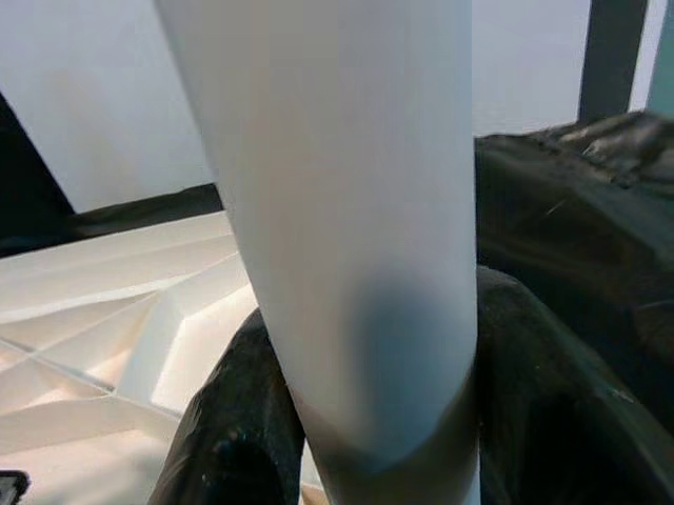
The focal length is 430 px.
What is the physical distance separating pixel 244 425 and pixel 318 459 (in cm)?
2.2

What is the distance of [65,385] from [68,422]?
0.110 ft

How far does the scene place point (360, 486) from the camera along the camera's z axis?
69 millimetres

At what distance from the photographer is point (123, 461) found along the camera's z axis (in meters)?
0.226

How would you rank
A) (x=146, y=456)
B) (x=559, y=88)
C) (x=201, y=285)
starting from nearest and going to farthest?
(x=146, y=456) → (x=201, y=285) → (x=559, y=88)

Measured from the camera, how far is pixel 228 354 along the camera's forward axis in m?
0.067

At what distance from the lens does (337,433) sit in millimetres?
64

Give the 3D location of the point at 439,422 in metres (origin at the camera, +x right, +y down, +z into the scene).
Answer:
(0.015, 0.026, 0.063)

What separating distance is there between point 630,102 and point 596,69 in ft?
0.236

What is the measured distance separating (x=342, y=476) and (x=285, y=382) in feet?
0.062

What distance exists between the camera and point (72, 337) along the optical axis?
29.6 cm

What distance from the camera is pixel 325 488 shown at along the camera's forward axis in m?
0.079

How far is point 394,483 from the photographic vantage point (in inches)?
2.65

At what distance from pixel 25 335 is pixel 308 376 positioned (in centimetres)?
32.5

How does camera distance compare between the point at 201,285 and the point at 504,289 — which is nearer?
the point at 504,289

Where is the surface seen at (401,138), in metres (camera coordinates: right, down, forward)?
(0.008, -0.013, 0.051)

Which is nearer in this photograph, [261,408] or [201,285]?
[261,408]

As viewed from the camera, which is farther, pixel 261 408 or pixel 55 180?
pixel 55 180

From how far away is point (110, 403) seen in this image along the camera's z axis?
0.790ft

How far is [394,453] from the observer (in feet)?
0.210

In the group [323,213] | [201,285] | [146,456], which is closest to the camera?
[323,213]

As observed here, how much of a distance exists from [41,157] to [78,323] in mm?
468

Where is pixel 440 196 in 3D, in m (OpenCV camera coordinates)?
(0.013, -0.007, 0.054)
